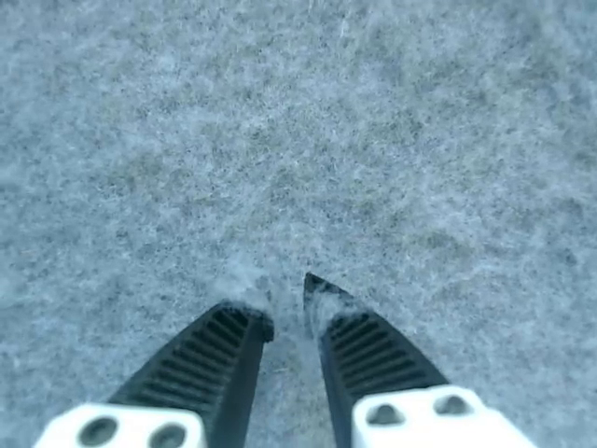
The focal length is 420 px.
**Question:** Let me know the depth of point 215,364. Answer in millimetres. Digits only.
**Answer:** 94

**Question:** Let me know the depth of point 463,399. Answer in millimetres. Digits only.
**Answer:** 76

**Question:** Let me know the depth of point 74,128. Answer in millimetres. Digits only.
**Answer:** 147

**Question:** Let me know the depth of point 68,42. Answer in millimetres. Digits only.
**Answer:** 150

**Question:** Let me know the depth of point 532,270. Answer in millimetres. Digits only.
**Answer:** 129

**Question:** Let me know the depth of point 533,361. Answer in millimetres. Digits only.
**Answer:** 127

